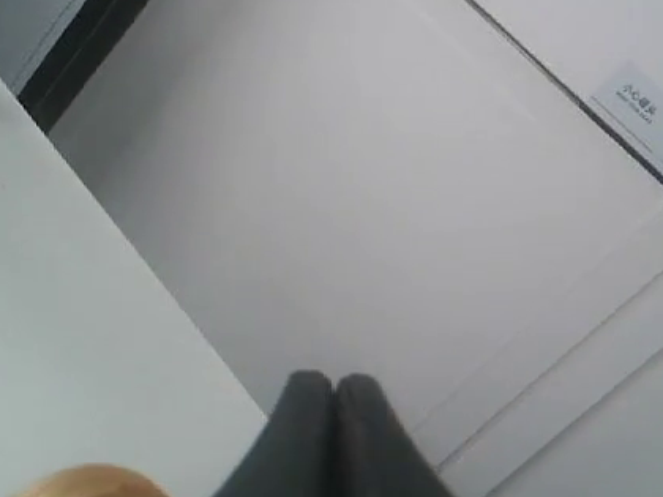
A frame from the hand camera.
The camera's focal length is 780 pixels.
Point x=640, y=109 vs point x=314, y=172, which is nearer the lens? Point x=640, y=109
Point x=234, y=127 is how far from the camera? 115.4 centimetres
Camera-to-point x=316, y=470 range? 8.9 centimetres
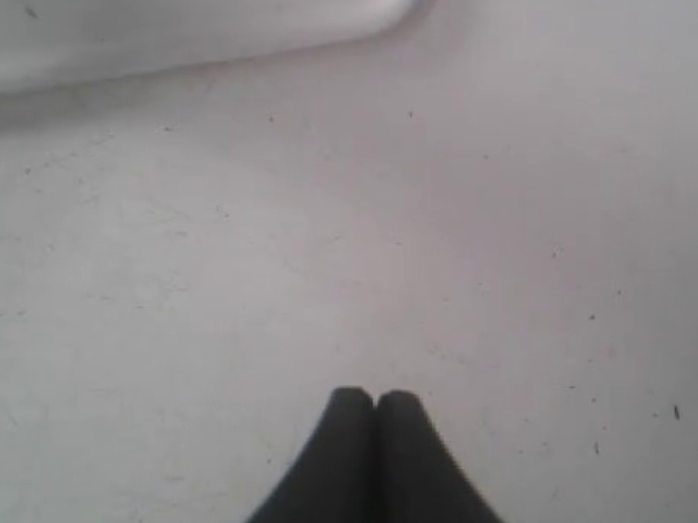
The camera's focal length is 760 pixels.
Point x=84, y=79 is how far from the camera? 30.3 centimetres
Camera-to-point x=383, y=56 range? 30.9 centimetres
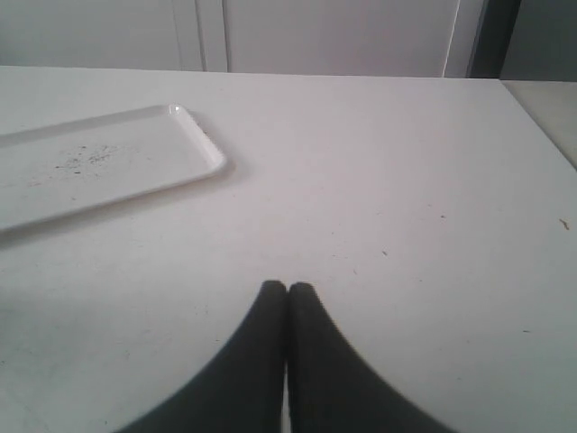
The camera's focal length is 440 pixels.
Point x=416, y=304 is how far from the camera? 32.6 centimetres
Camera-to-point x=34, y=417 range? 25.9 centimetres
